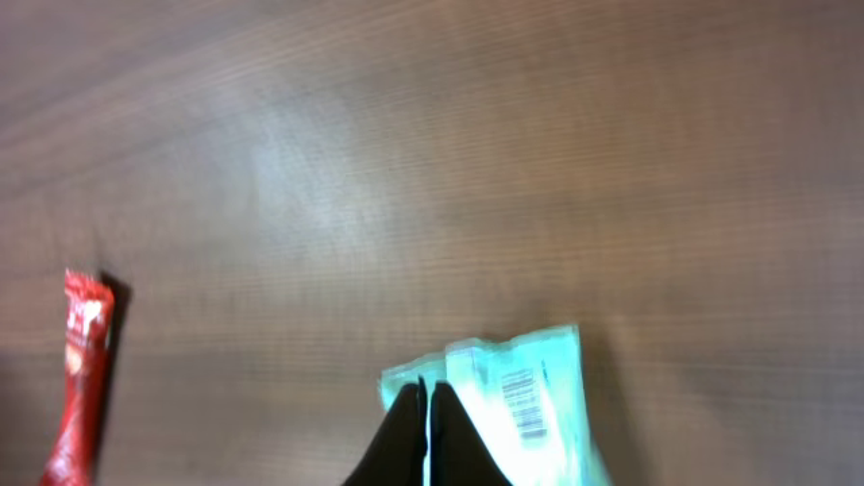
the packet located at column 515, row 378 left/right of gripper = right
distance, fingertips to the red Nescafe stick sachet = 24.1cm
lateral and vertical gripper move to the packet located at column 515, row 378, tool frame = right by 3.1cm, then down by 3.8cm
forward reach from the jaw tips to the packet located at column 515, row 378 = 5.0cm
